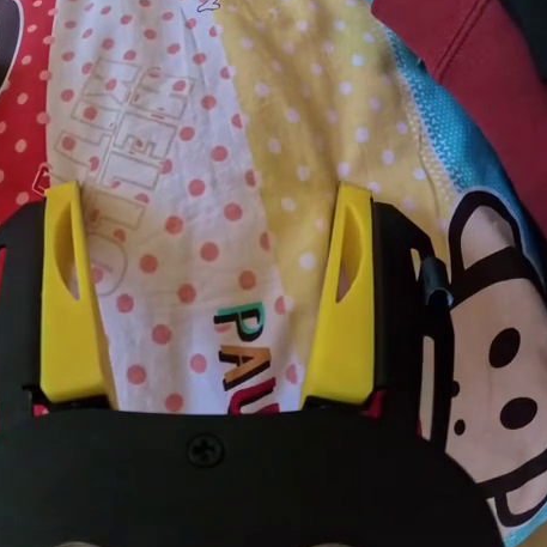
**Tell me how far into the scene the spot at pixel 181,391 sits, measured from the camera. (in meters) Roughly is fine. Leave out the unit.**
0.13

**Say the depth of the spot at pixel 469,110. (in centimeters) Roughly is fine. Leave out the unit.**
13

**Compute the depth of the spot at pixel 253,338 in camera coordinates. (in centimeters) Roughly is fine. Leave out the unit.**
13

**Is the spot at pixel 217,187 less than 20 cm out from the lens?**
yes

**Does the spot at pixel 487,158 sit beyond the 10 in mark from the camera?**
no

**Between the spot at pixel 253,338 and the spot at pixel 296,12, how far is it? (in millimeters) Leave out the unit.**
186

